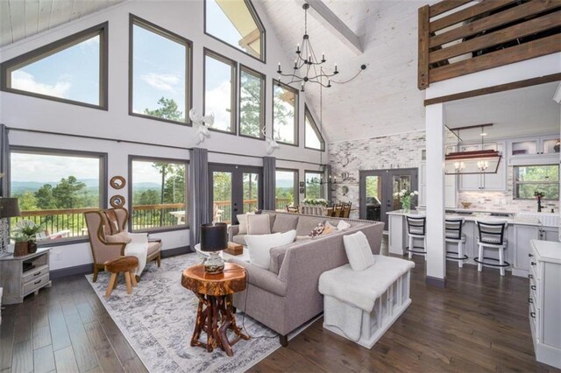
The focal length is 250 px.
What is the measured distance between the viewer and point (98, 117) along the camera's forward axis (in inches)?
183

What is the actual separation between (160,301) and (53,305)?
1.37 meters

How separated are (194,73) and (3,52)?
10.5 ft

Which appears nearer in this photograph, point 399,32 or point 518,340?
point 518,340

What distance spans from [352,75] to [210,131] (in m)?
4.50

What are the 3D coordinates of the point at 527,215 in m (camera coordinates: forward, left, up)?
(5.11, -5.13, -0.61)

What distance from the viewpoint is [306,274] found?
103 inches

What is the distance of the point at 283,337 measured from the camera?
2436 mm

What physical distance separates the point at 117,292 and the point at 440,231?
16.3 feet

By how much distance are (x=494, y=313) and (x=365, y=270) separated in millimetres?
1723

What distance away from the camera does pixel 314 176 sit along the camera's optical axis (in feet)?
32.2

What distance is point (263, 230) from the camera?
5.58m

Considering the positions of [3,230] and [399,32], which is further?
[399,32]

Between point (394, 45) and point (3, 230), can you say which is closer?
point (3, 230)

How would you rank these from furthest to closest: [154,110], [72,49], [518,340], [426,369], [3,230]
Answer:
[154,110], [72,49], [3,230], [518,340], [426,369]

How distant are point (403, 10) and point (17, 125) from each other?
25.5 feet

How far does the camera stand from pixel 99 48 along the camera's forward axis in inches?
189

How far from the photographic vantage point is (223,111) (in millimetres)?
6840

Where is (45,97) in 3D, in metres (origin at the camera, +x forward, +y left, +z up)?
(4.16, 3.98, 1.50)

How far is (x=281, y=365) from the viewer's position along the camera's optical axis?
7.10 ft

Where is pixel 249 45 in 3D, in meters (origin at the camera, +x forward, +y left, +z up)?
(7.61, 0.96, 4.35)

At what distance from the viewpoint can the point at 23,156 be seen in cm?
413

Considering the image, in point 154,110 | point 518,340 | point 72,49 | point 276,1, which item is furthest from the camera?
point 276,1
